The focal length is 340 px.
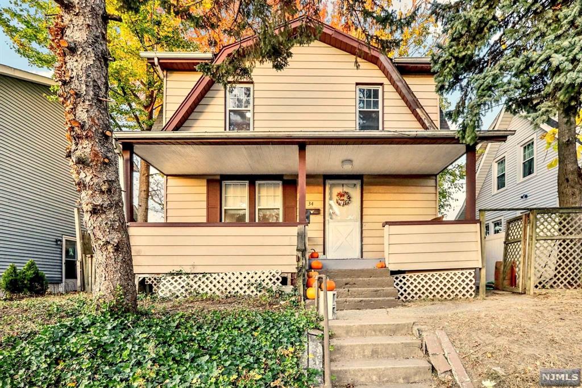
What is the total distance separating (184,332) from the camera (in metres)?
4.16

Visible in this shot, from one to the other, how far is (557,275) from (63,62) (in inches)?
358

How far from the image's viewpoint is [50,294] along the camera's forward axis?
8.69 meters

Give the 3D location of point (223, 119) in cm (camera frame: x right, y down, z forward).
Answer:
(-171, -188, 854)

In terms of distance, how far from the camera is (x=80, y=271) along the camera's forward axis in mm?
9188

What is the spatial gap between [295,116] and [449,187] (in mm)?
15725

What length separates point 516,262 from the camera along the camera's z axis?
7.07m

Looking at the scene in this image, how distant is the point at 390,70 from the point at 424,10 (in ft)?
6.26

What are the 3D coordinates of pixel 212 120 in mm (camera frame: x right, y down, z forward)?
(-1991, -1847, 8508)

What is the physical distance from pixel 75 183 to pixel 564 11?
22.7 feet

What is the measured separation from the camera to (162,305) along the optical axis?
5758 millimetres

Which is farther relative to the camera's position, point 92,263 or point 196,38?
point 196,38

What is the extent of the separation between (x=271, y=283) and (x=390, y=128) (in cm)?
486

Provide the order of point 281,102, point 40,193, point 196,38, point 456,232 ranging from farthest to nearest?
point 196,38, point 40,193, point 281,102, point 456,232

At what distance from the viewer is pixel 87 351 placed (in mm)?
3438

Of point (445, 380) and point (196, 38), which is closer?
point (445, 380)

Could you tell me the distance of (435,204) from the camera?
903 cm

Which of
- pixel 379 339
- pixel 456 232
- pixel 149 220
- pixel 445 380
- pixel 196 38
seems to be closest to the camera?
pixel 445 380

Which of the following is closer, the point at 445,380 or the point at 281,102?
the point at 445,380

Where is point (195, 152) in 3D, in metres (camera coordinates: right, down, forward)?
(-2.11, -0.91, 7.40)

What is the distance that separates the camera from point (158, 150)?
7.25m

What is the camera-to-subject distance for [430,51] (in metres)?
7.41

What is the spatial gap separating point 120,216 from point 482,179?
15.8 metres
